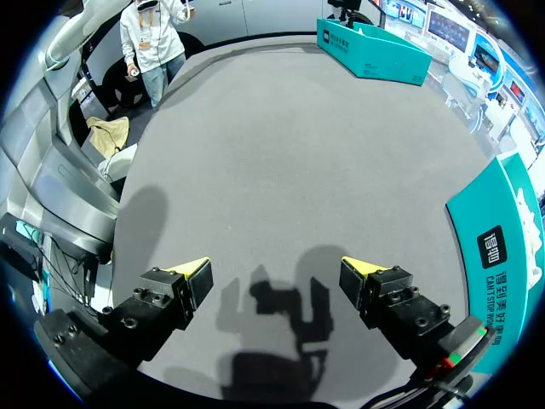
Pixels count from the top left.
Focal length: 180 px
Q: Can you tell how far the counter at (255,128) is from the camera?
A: 31.8 cm
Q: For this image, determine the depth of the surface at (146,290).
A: 6.3 cm
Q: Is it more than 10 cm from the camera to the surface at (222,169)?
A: yes
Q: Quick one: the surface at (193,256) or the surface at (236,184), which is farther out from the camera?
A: the surface at (236,184)
